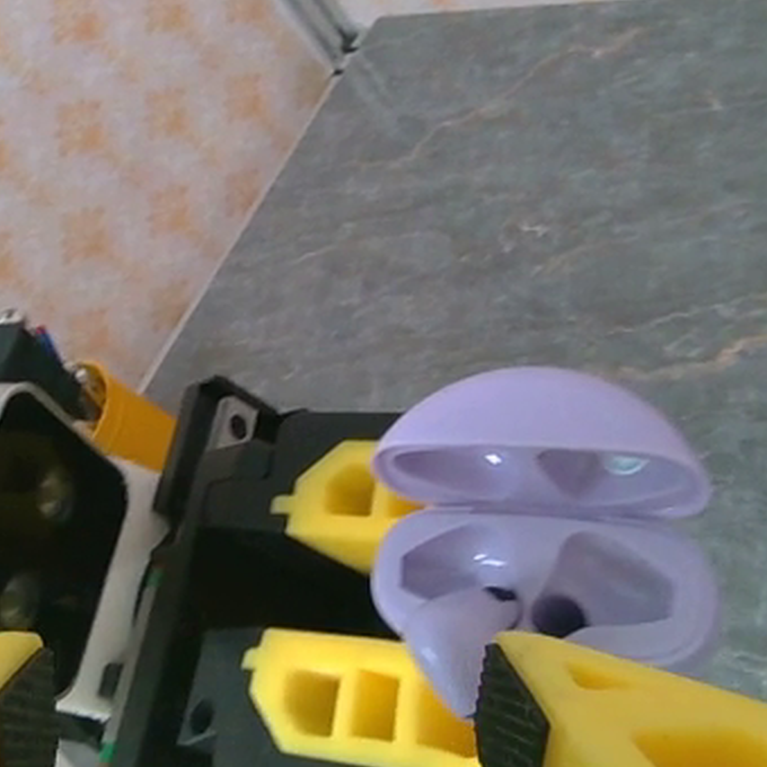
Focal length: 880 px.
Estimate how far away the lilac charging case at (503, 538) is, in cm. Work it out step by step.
Real span ≈ 5.0 cm
Endpoints: (376, 565), (709, 496)
Apparent span = √((709 − 376)² + (565 − 496)²) = 340 px
Distance from the camera = focal length × real span ÷ apparent span = 880 × 5.0 ÷ 340 = 12.9 cm
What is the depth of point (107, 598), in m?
0.170
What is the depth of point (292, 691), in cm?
14.7
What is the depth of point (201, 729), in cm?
15.9
